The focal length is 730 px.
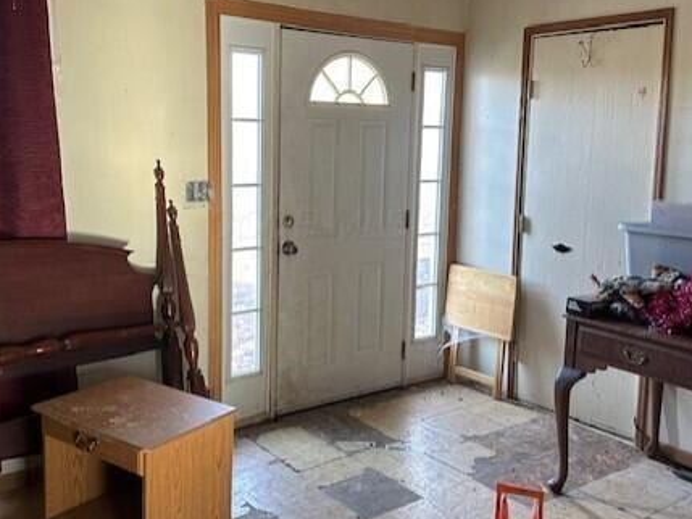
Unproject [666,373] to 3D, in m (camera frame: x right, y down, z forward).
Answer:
(1.16, 0.41, 2.73)

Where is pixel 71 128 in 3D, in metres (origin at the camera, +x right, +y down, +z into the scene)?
(-1.07, -0.51, 2.79)

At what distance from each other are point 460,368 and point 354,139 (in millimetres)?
1506

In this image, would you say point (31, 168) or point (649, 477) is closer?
point (31, 168)

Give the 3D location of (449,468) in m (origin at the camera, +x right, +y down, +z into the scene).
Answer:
(0.44, 0.90, 3.26)

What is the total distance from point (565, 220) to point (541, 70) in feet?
2.54

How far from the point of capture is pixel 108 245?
9.64ft

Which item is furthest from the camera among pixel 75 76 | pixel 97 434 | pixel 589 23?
pixel 589 23

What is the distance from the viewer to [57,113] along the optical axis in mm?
2740

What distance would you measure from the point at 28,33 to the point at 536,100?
96.4 inches

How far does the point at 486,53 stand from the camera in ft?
13.1

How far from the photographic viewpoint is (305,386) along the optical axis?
379cm

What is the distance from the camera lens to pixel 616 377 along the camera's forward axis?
142 inches

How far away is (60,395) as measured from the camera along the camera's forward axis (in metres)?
2.79

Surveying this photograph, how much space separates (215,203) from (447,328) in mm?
1691

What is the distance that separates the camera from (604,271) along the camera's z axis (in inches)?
141

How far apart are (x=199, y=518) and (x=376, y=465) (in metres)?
1.05

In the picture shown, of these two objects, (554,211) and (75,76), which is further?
(554,211)

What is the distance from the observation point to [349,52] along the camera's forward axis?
363 cm

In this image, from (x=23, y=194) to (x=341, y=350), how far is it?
73.1 inches

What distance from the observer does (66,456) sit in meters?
2.53

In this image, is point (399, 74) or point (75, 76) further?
point (399, 74)

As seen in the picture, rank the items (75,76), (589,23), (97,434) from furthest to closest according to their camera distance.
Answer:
(589,23) → (75,76) → (97,434)
